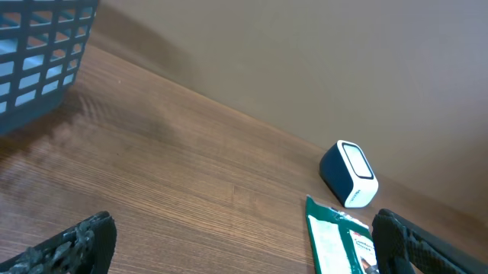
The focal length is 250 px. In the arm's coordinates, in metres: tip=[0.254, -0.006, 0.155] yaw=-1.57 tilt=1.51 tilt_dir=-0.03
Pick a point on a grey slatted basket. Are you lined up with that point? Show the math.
Grey slatted basket: at (44, 25)
Going straight down, the gripper lands: below the picture
Offset right in the picture ≈ -0.188 m
Offset up in the picture ≈ 0.180 m
Picture right, in the arm's axes = (cos(yaw), sin(yaw)) = (cos(-1.57), sin(-1.57)) = (0.001, -1.000)
Picture up, in the arm's axes = (-sin(yaw), cos(yaw)) = (1.000, 0.001)
Move = offset right * picture right + offset up * picture up = -0.188 * (0.001, -1.000) + 0.180 * (1.000, 0.001) = (0.180, 0.188) m
Target = tip + move = (0.254, -0.006) + (0.180, 0.188) = (0.434, 0.182) m
Length of the move = sqrt(0.180^2 + 0.188^2) = 0.260 m
Lined up (within 0.02 m)? 0.260 >= 0.02, so no
